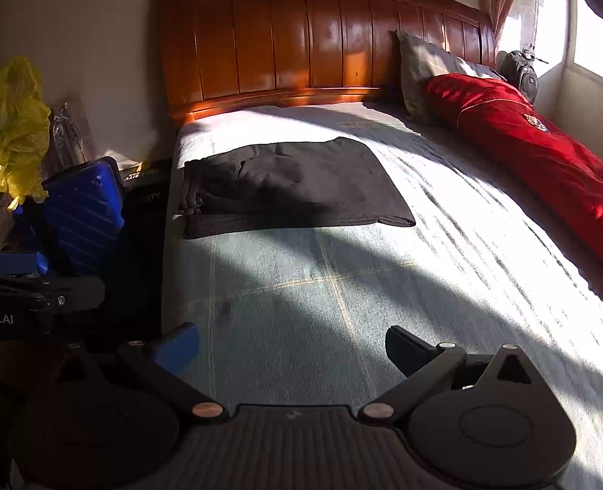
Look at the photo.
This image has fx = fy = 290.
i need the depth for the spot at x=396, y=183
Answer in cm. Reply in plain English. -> The camera depth at the spot at x=396, y=183 is 48.1 cm.
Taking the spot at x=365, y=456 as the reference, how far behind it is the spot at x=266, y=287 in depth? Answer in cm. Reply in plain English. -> The extra depth of the spot at x=266, y=287 over the spot at x=365, y=456 is 25.9 cm.
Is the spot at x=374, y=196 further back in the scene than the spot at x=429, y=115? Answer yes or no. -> no
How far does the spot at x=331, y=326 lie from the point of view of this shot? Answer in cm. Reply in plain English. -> The distance from the camera to the spot at x=331, y=326 comes out to 26.4 cm.
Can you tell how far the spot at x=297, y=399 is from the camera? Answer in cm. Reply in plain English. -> The range from the camera to the spot at x=297, y=399 is 21.0 cm.
